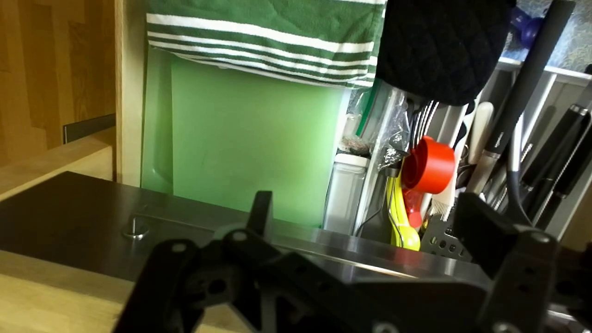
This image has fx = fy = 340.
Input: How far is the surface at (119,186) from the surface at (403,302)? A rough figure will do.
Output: Best guess: 465 mm.
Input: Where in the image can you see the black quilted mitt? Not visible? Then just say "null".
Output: (444,46)
